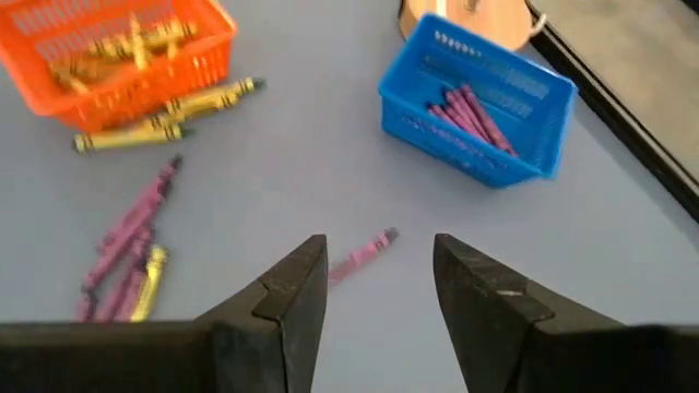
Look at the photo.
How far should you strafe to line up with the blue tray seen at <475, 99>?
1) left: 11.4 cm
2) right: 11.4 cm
2
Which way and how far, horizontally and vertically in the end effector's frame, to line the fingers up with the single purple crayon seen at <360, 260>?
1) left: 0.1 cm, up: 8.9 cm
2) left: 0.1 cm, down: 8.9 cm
2
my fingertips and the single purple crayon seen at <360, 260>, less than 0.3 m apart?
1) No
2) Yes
2
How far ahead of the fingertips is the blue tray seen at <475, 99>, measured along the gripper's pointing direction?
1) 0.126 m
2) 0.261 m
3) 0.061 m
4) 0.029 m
2
